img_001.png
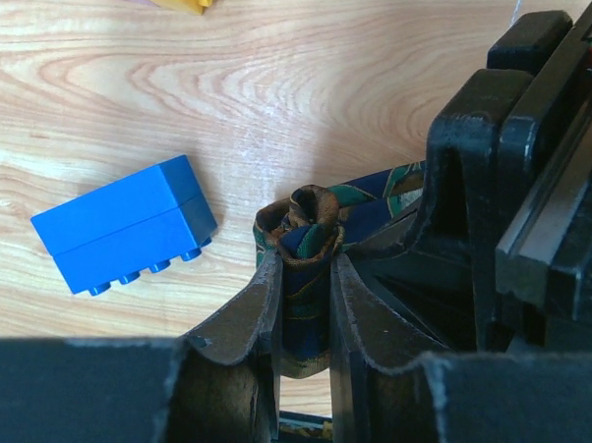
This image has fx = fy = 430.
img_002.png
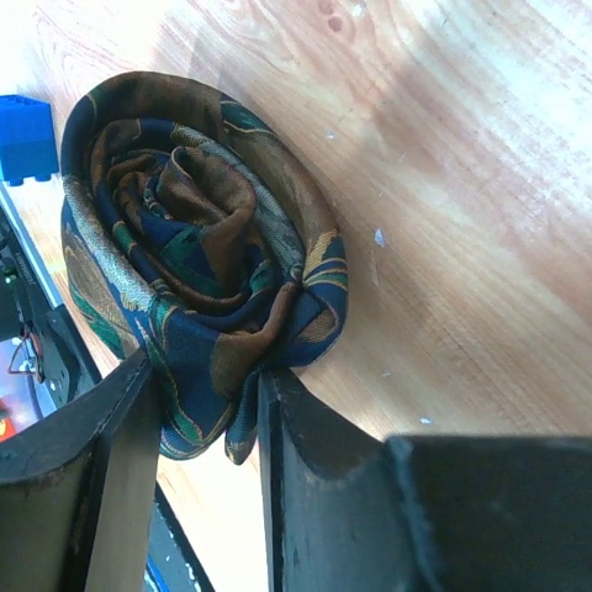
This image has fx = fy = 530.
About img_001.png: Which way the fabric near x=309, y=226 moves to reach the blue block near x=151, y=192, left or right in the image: left.
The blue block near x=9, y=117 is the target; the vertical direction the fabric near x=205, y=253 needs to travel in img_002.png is up.
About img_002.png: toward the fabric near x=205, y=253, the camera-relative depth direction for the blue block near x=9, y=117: closer
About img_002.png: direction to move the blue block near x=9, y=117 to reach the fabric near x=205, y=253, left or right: right
